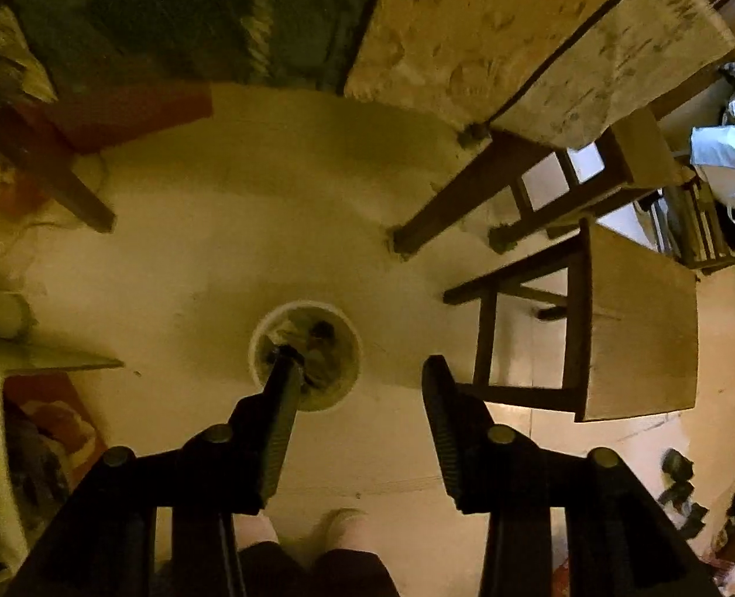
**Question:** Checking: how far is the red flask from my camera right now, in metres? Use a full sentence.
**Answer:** No red flask in view, so I can't say.

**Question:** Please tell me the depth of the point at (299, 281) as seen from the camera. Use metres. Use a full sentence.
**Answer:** Looking through the camera, the point at (299, 281) is about 0.718 m away.

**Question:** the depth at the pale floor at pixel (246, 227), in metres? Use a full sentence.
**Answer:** The z-distance from the camera to the pale floor at pixel (246, 227) is 0.704 m.

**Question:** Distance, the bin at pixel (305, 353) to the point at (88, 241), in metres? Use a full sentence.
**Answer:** As the crow flies, the bin at pixel (305, 353) to the point at (88, 241) is 0.540 m.

